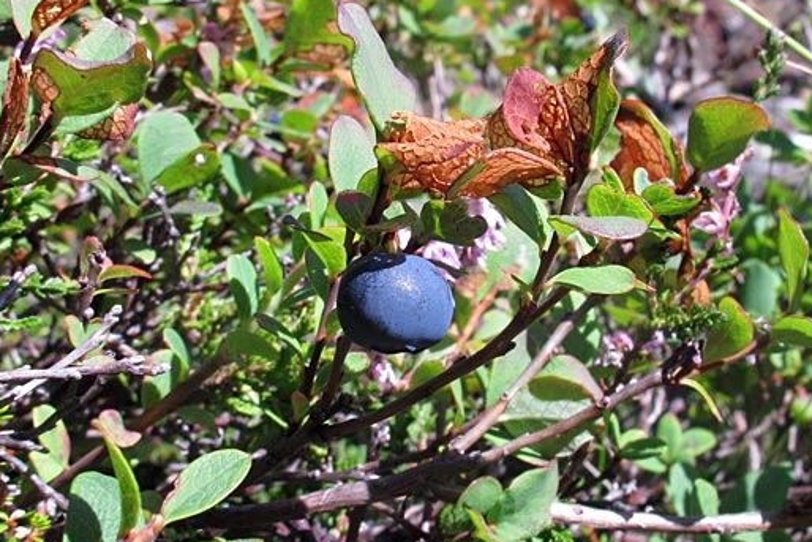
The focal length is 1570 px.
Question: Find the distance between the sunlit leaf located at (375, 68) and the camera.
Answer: 13.8 cm.

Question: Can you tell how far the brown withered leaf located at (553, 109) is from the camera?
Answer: 13.6 cm.

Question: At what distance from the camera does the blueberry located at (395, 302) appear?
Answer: 13.5 cm.

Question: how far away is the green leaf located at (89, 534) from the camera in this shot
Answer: 13.9 cm.

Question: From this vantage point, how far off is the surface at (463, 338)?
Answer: 18.4 cm.

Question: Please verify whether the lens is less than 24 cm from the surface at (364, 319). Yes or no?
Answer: Yes.

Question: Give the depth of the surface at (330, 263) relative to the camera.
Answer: 15.0 cm.

